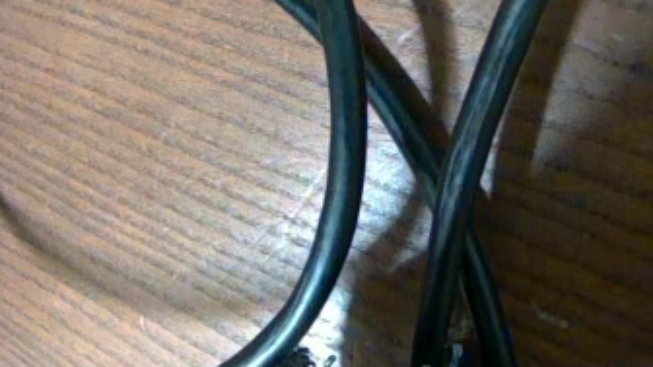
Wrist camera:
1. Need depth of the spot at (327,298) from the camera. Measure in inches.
About 3.7in.
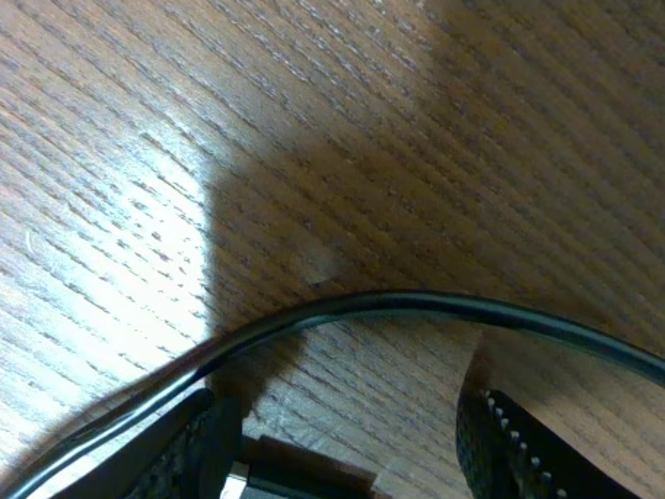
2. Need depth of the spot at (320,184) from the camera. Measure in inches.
About 3.3in.
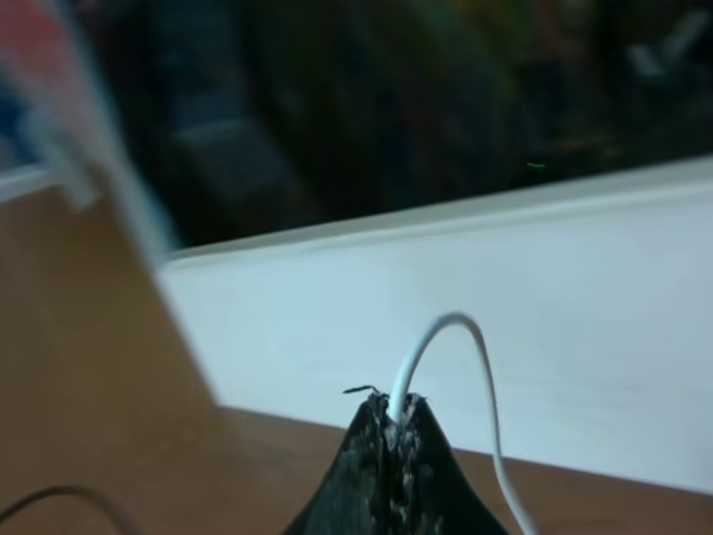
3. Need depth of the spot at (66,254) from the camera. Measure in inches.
About 36.9in.
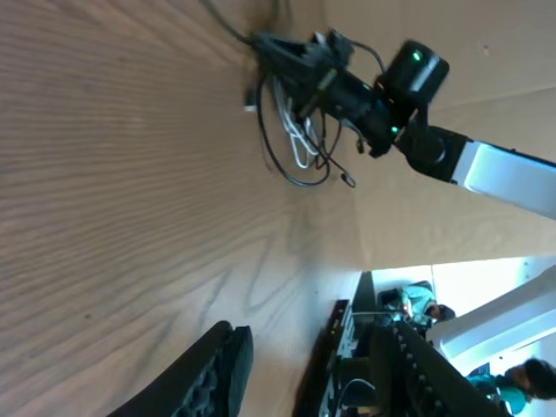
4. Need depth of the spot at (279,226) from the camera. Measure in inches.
About 18.0in.
